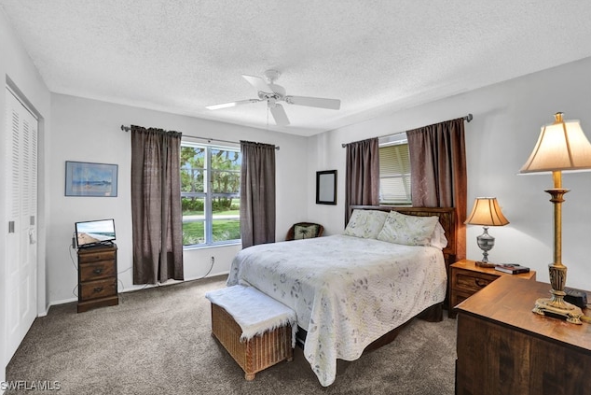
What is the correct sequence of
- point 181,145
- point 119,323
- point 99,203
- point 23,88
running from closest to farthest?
point 23,88 → point 119,323 → point 99,203 → point 181,145

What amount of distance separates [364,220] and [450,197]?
110 centimetres

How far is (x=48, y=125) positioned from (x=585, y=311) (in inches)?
186

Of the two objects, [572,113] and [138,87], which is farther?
[138,87]

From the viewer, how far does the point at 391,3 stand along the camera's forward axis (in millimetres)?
1701

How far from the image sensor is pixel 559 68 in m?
2.52

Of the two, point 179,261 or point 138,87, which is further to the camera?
point 179,261

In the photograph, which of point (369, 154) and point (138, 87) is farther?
point (369, 154)

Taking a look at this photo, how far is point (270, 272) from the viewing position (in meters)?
2.36

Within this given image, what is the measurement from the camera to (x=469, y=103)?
310 cm

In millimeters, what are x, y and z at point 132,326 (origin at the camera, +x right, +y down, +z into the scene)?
(-1651, 1303, 2674)

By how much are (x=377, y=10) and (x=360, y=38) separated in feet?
1.04

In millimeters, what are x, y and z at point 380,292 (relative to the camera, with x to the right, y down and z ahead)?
(710, 791, 2204)

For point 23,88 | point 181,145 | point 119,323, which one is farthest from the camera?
point 181,145

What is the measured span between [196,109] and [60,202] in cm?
203

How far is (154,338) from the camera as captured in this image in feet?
8.04

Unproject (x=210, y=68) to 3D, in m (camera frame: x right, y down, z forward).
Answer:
(-0.83, -1.26, 2.57)

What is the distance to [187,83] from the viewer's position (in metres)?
2.90

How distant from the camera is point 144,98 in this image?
3.34 metres

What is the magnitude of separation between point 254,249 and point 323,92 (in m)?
1.99

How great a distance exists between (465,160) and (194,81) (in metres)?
3.20

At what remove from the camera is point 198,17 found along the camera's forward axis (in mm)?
1839

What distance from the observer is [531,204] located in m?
2.65
